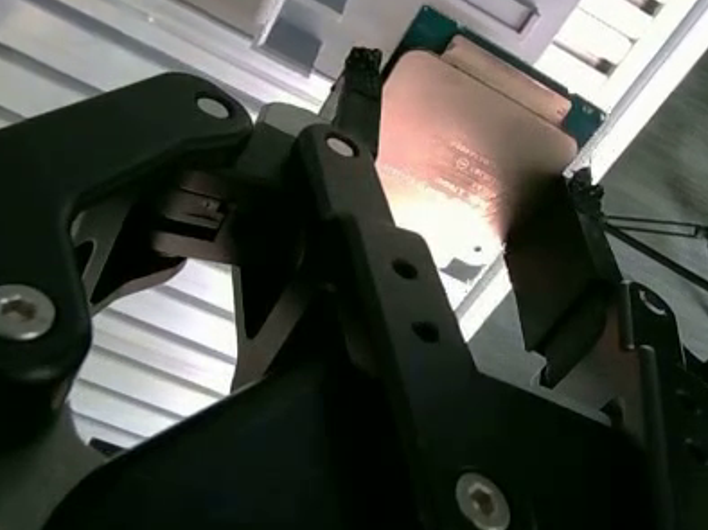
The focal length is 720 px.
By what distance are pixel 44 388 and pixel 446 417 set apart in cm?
3.6

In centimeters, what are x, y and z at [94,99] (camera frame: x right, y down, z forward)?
(-3.4, -2.2, 9.4)

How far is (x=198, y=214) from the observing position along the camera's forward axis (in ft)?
0.343

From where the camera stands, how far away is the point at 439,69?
0.134 metres

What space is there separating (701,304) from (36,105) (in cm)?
151.6

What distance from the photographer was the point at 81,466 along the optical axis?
68 mm

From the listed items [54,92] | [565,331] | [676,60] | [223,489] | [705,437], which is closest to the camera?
[223,489]

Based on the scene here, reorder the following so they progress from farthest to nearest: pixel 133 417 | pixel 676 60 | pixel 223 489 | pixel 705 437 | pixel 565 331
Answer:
pixel 133 417 > pixel 676 60 > pixel 565 331 > pixel 705 437 > pixel 223 489

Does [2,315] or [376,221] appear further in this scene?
[376,221]

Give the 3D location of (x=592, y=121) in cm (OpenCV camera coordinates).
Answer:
(4.8, -2.9, 13.9)

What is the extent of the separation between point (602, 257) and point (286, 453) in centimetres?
8.1

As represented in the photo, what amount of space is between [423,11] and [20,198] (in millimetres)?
83

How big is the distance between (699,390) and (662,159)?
1.404 meters

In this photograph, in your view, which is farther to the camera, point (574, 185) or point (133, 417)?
point (133, 417)

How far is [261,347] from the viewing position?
10.3cm

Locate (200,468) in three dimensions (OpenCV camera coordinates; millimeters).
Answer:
(-13, 17, 64)

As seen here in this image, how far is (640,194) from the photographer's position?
4.642 feet

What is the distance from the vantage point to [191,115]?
100 mm

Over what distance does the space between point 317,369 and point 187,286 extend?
1.446 ft

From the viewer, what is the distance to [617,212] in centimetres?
144.8

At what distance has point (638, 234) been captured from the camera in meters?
1.363

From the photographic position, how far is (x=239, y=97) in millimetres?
415

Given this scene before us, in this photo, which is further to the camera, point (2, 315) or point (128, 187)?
point (128, 187)
